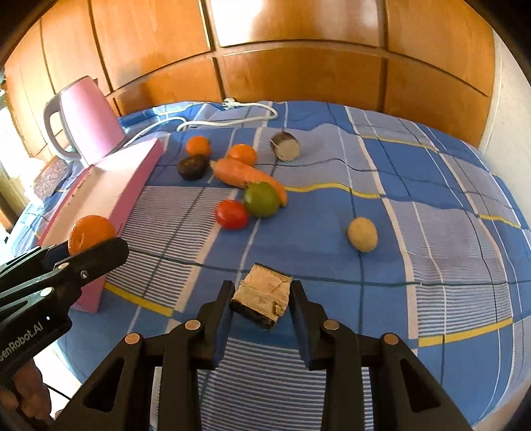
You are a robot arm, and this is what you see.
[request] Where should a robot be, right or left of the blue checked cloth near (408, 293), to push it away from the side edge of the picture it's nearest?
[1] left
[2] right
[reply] [2] right
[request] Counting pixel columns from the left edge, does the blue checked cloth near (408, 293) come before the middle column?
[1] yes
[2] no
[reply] [2] no
